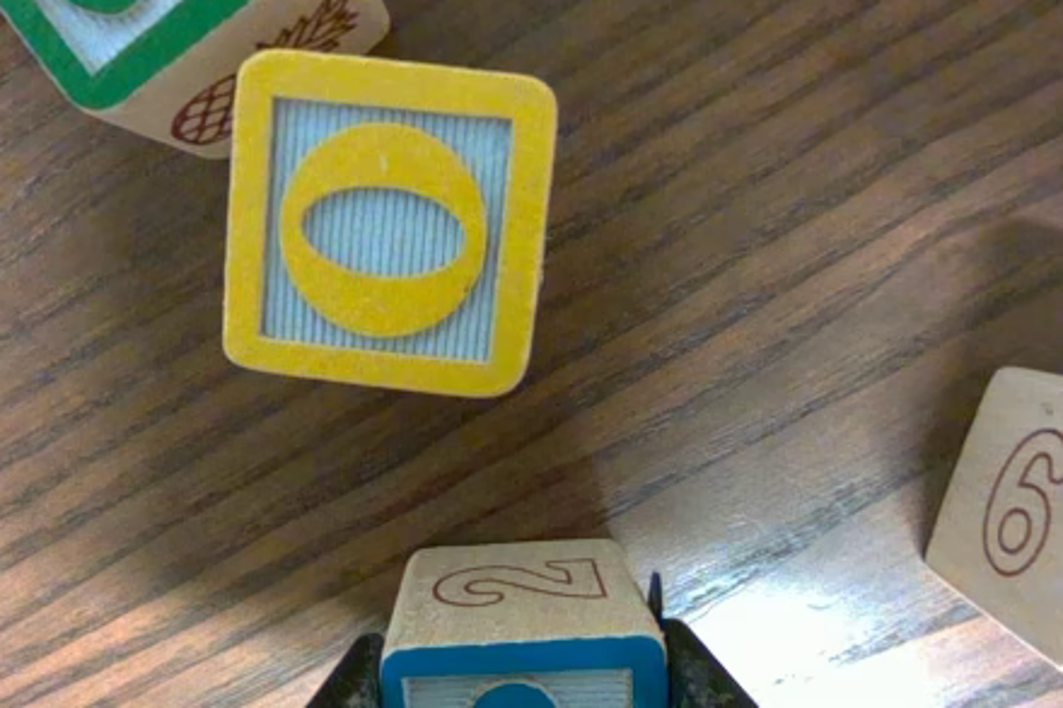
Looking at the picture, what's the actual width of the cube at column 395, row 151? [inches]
~1.1 inches
